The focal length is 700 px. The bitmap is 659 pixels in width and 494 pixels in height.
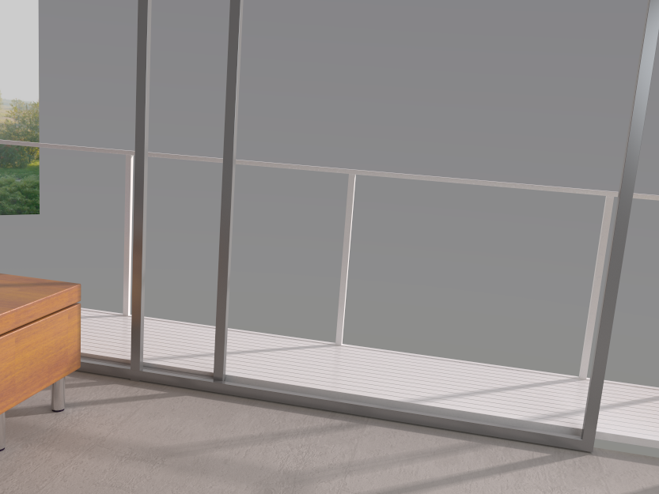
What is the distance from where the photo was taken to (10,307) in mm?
2612

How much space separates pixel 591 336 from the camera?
3.73 metres

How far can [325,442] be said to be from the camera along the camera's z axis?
2.96m

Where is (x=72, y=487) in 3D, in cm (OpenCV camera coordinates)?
(-91, 85, 245)

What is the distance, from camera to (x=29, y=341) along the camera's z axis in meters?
2.71

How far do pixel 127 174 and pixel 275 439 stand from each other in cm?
197

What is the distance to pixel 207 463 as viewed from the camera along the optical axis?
106 inches

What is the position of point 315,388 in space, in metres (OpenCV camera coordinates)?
(-0.07, 0.68, 3.35)

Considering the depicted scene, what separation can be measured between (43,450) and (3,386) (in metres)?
0.31

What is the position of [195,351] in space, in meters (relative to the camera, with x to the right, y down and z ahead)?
(-0.72, 0.56, 3.74)

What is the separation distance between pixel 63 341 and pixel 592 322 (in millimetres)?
2626

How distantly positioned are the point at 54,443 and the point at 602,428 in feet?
7.71

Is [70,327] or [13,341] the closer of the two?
[13,341]

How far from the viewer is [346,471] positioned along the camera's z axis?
2.72 m

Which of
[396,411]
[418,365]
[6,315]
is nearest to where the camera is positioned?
[6,315]

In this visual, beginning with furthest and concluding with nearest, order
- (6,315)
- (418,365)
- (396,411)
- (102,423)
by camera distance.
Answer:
(418,365) → (396,411) → (102,423) → (6,315)

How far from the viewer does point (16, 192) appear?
22.5 m

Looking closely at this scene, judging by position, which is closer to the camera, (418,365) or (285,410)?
(285,410)

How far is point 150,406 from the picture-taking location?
3.18 m

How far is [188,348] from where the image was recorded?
3.77m

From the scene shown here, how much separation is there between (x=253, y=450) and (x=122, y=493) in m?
0.58

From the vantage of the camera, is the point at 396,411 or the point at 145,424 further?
the point at 396,411

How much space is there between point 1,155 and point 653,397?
2232cm
